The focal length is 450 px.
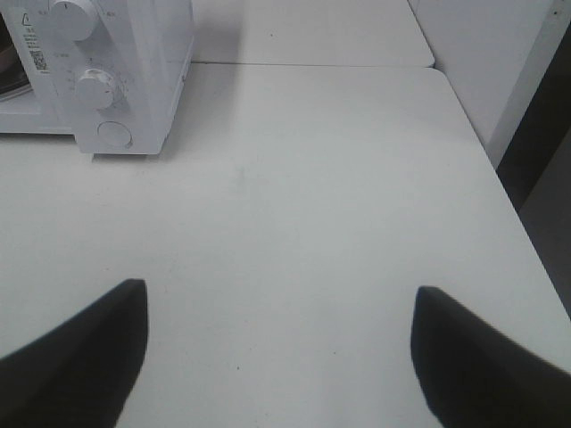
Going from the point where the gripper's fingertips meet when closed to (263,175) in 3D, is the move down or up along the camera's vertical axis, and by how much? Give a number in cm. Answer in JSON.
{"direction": "up", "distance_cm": 5.7}

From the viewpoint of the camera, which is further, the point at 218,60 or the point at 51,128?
the point at 218,60

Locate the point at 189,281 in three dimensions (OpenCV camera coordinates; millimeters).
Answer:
(-90, 79, 417)

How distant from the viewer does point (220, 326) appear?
38.6cm

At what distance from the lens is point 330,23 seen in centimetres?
79.7

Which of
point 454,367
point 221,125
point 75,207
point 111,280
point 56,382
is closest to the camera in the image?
point 56,382

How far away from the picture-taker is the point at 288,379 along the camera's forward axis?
35.5cm

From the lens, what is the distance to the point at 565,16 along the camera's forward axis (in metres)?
0.461

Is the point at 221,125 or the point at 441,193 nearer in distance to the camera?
the point at 441,193

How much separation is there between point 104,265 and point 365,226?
0.262 m

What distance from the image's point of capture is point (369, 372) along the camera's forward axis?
36.1 cm

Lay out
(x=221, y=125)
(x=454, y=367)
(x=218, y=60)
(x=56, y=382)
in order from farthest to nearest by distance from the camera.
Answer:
(x=218, y=60) → (x=221, y=125) → (x=454, y=367) → (x=56, y=382)

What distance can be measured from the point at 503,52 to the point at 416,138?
140 mm

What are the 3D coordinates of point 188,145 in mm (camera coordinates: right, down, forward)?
(-121, -64, 556)

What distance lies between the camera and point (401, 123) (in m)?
0.598

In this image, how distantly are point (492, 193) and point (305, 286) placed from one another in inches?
9.81

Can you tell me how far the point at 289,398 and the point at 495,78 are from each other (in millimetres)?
447

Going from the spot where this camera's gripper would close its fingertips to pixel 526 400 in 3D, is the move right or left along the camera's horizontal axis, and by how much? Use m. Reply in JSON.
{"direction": "right", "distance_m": 0.039}

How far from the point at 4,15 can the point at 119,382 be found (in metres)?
0.426

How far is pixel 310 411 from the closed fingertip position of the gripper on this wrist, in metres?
0.255

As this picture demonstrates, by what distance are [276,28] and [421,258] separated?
0.512 m

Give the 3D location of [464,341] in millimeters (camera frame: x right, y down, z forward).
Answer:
(38, 31, 95)

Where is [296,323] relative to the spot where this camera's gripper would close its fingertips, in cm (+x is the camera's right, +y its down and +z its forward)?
(0.9, 7.9, 26.9)

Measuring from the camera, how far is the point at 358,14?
0.824m

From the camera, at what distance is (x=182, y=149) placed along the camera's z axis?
0.551 m

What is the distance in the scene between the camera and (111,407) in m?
0.096

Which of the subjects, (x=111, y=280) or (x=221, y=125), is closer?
(x=111, y=280)
